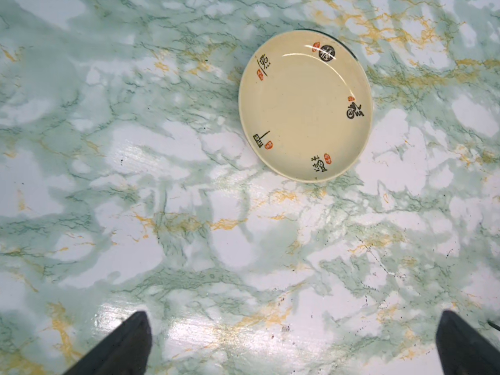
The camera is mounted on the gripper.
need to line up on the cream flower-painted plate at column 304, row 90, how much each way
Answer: Right: 19 mm and up: 6 mm.
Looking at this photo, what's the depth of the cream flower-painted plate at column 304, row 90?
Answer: 327 mm.
